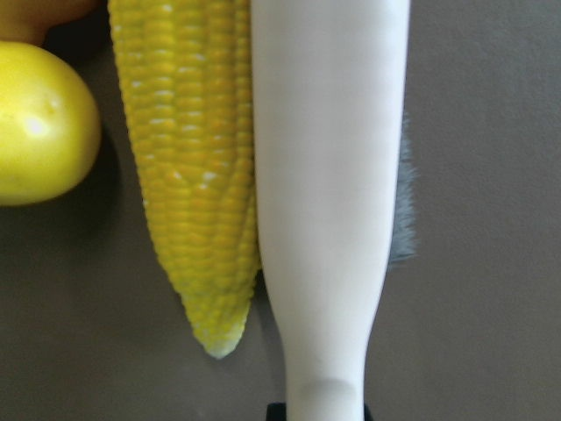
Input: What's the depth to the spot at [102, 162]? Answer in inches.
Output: 6.6in
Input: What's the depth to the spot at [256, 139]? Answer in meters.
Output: 0.103m
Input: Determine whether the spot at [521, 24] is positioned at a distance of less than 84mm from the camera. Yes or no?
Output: No
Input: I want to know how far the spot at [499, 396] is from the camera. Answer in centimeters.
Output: 16.8cm
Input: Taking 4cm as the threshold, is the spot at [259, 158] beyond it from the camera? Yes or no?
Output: Yes
